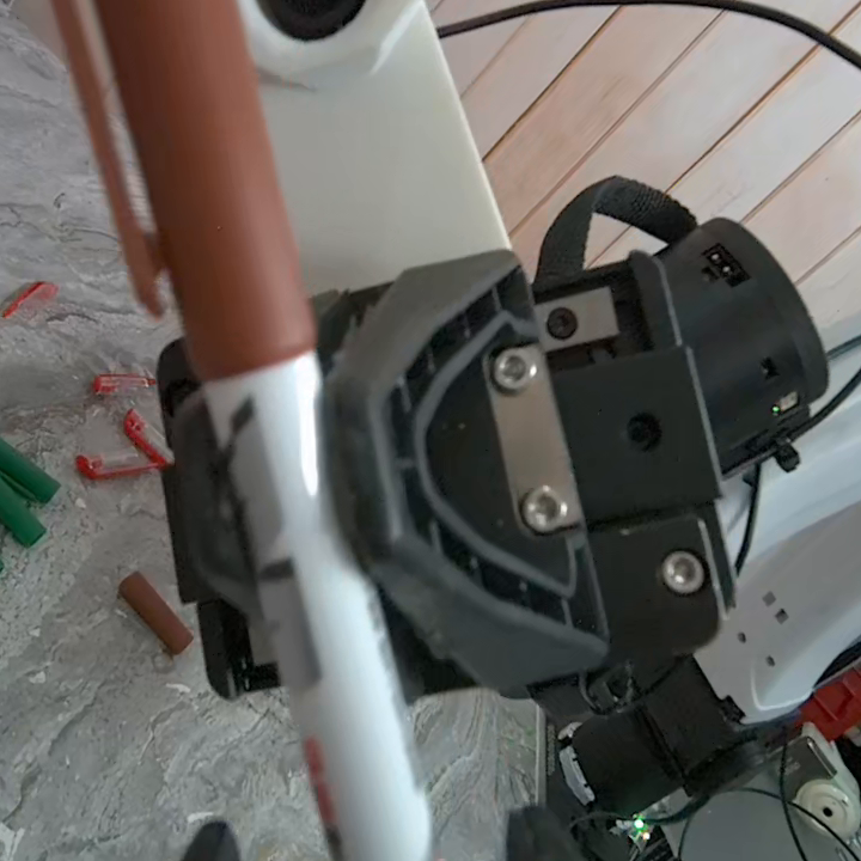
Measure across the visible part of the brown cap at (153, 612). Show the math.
Real size ≈ 4.2 cm
Endpoints: (125, 578), (184, 650)
Size in pixels = √((184 − 125)² + (650 − 578)²) = 93 px
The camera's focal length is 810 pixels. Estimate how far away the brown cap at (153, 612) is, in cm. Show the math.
Depth = focal length × real size / size in pixels = 810 × 4.2 / 93 = 36.6 cm
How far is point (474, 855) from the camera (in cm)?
43.5
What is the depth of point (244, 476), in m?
0.075
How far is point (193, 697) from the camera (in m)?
0.370
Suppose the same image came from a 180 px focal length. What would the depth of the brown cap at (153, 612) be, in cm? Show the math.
Depth = focal length × real size / size in pixels = 180 × 4.2 / 93 = 8.1 cm
